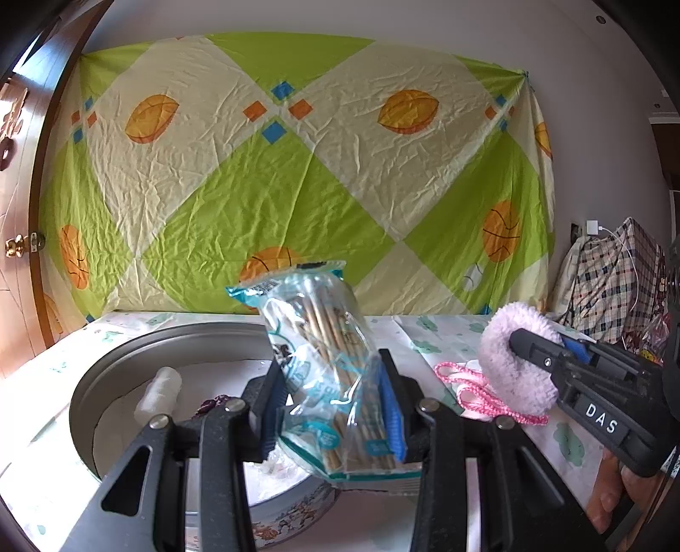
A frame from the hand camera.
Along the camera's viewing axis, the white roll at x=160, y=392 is 0.20 meters out.
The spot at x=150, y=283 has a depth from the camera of 0.47 meters.
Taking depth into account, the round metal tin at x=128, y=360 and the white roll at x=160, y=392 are 0.07 meters apart.
